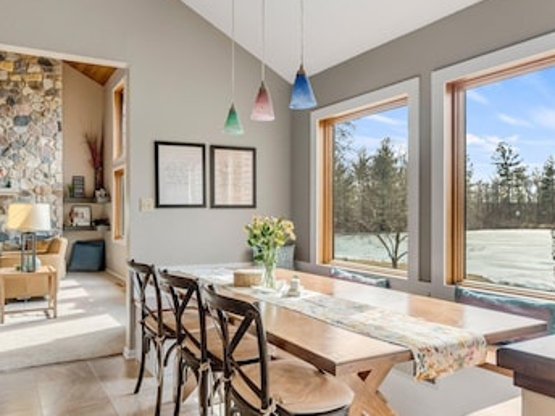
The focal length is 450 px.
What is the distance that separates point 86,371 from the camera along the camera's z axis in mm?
3171

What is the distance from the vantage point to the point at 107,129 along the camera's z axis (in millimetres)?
8148

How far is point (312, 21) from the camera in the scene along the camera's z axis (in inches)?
143

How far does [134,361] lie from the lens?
3427 mm

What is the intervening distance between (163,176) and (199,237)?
63 centimetres

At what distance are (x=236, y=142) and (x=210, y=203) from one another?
0.63 m

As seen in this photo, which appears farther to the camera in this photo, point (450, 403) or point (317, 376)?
point (450, 403)

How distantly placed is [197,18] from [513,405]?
3669 millimetres

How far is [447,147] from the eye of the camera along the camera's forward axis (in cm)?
315

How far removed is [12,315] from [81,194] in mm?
3831

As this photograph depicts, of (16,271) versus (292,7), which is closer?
(292,7)

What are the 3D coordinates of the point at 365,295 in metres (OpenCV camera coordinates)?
(0.45, 0.47, 2.42)

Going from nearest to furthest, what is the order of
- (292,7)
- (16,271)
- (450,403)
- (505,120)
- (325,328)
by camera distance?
1. (325,328)
2. (450,403)
3. (505,120)
4. (292,7)
5. (16,271)

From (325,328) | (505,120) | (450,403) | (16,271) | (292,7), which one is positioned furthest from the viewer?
(16,271)

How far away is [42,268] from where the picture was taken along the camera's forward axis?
488 cm

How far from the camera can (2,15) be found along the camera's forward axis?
3127 millimetres

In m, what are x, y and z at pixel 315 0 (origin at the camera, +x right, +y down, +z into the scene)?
(0.26, -1.53, 3.41)

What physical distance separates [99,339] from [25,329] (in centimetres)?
86

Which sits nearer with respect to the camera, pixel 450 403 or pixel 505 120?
pixel 450 403

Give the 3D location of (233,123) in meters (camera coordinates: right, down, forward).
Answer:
(-0.29, -0.53, 2.85)

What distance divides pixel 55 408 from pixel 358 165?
293cm

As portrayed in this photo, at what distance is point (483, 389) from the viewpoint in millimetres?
2339

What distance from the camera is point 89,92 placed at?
8.38 m
